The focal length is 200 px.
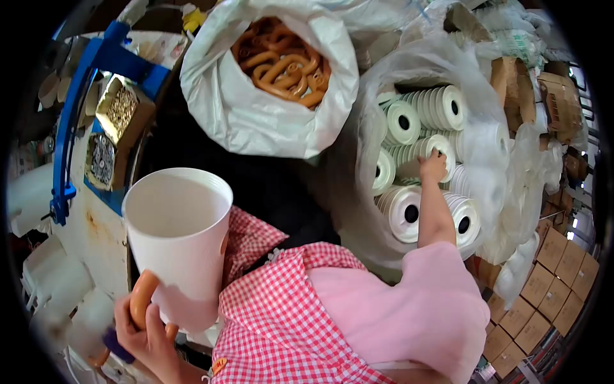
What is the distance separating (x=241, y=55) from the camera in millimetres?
367

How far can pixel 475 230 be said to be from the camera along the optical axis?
1.565 feet

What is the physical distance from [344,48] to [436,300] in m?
0.401

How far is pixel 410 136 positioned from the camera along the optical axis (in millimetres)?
669

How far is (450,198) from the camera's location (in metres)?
0.501

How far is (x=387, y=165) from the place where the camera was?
0.650 metres

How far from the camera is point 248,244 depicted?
353mm

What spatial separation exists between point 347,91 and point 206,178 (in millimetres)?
298

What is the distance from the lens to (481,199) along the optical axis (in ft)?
1.459

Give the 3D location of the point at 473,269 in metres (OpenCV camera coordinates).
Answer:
(1.437, 0.601, 1.164)

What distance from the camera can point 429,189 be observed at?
450 mm

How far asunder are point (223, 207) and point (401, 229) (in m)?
0.501

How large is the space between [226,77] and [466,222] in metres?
0.762

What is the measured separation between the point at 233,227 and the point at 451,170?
76.5cm

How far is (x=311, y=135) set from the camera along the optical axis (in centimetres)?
42.0

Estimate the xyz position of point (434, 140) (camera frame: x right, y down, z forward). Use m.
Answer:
(0.450, -0.208, 0.566)

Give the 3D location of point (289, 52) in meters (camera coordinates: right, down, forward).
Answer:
(-0.049, -0.398, 0.420)

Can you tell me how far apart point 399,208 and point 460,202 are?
20.5cm
